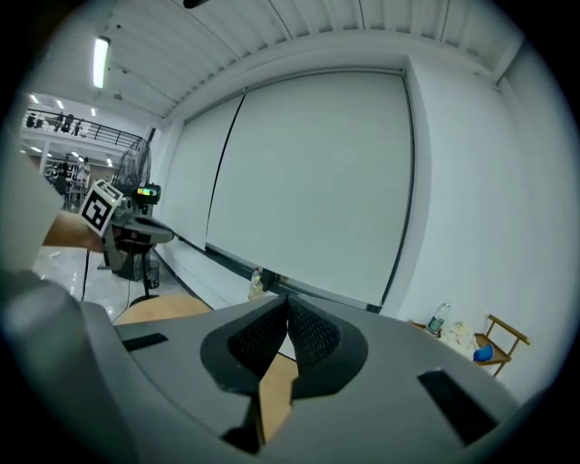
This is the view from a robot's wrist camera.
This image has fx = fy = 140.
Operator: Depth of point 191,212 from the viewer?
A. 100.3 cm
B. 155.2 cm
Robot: B. 155.2 cm
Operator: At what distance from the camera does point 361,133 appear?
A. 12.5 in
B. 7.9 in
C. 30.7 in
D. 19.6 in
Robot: C. 30.7 in
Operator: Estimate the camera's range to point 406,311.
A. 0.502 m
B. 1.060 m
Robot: A. 0.502 m
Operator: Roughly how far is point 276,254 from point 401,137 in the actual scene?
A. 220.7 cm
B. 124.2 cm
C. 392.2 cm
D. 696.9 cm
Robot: B. 124.2 cm
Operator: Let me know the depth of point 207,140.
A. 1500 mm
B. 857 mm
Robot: A. 1500 mm
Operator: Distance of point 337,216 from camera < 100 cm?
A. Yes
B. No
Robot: A. Yes
